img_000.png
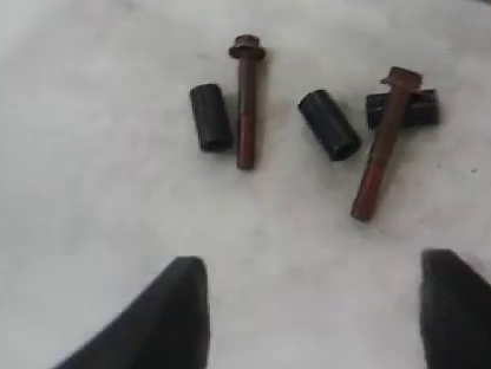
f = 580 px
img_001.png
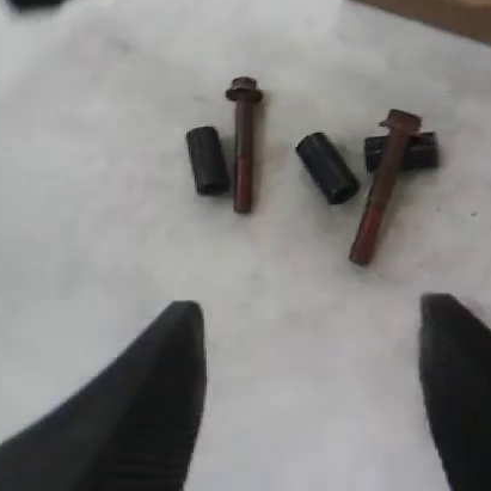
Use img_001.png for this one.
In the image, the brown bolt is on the right.
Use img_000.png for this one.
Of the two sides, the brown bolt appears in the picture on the right.
